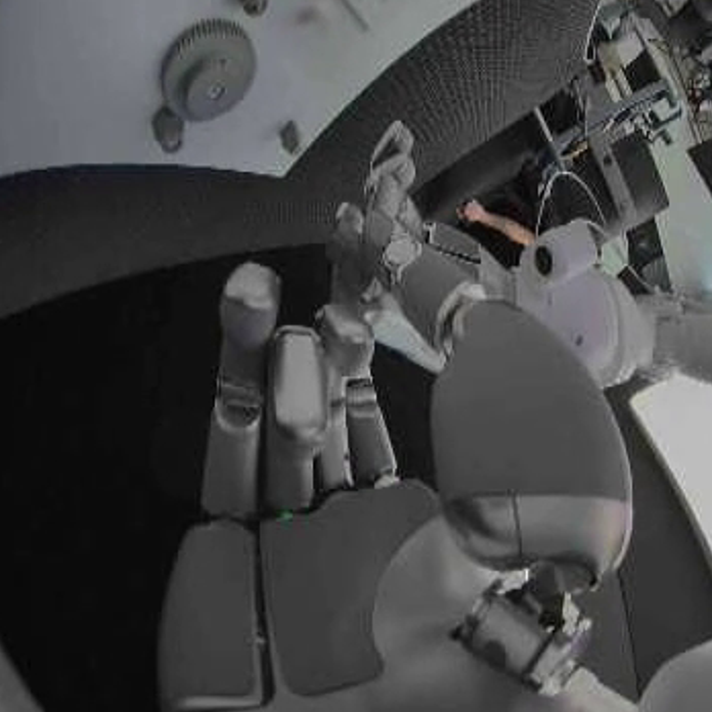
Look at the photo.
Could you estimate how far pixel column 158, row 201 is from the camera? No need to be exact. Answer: ~0.21 metres
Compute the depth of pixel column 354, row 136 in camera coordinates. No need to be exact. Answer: ~0.30 metres
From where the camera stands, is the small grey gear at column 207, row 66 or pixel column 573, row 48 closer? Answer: the small grey gear at column 207, row 66
